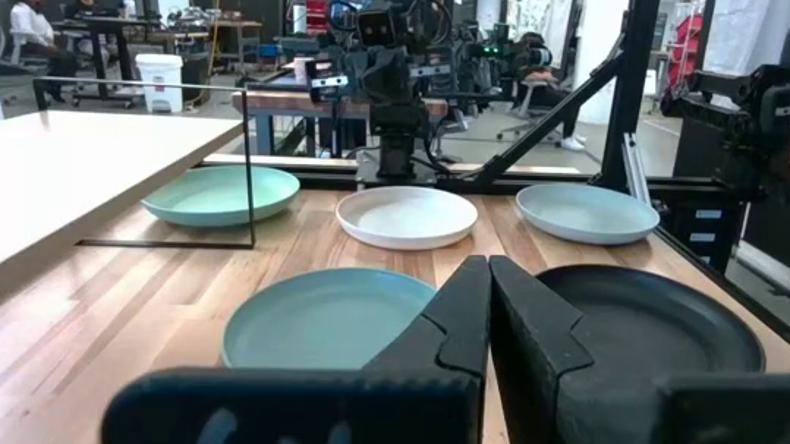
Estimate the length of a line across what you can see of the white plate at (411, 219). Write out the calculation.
Actual span ≈ 18.2 cm
Opposite edges: (337, 218), (477, 218)
Span in the image = 477 − 337 = 140 px
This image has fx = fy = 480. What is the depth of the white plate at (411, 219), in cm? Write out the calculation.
Depth = focal length × actual span / span in the image = 480 × 18.2 / 140 = 62.4 cm
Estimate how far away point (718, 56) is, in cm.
278.6
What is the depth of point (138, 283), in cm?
46.1
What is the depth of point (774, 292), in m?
2.493
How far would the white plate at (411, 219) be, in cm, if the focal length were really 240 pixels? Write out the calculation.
Depth = focal length × actual span / span in the image = 240 × 18.2 / 140 = 31.2 cm
